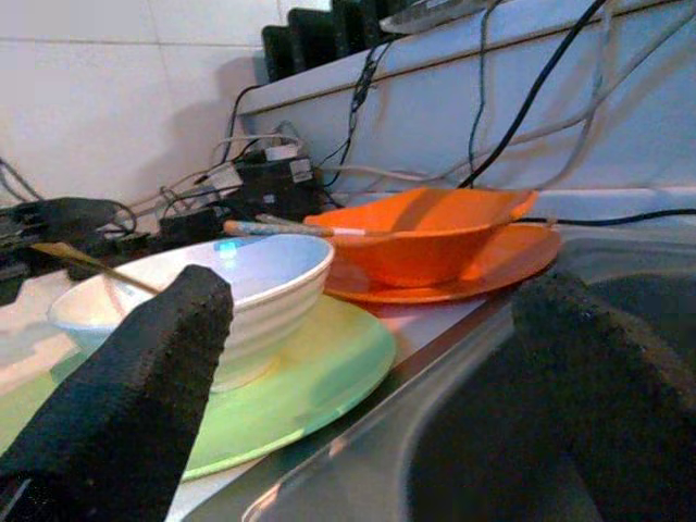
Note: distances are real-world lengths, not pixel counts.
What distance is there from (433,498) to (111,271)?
0.245m

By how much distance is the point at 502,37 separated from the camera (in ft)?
1.488

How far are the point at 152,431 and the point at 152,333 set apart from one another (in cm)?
1.5

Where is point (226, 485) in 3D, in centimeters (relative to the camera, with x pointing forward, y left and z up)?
(19.2, 5.4, -10.2)

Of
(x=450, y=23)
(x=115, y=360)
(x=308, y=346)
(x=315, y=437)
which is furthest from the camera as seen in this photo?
(x=450, y=23)

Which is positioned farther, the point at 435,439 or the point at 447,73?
the point at 447,73

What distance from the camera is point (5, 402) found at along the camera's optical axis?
10.78 inches

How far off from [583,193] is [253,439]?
1.376 feet

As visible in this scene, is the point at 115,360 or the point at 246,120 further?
the point at 246,120

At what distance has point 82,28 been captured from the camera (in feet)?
2.193

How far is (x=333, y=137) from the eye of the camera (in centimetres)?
69.8

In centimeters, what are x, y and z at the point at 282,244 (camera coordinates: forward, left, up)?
(32.2, 4.9, 0.9)

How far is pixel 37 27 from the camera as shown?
0.632 metres

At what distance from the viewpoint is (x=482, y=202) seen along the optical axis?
0.408 meters

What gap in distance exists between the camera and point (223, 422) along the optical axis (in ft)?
0.740

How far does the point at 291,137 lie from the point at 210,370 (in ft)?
2.370

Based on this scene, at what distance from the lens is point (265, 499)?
0.599ft

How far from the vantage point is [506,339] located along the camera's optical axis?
0.943ft

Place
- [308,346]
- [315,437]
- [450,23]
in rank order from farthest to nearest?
1. [450,23]
2. [308,346]
3. [315,437]

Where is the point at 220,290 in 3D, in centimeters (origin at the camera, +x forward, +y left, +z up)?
(9.3, 2.7, -0.7)

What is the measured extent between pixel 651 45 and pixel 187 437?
0.426m

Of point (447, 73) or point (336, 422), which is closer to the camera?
point (336, 422)

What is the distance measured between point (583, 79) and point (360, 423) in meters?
0.396
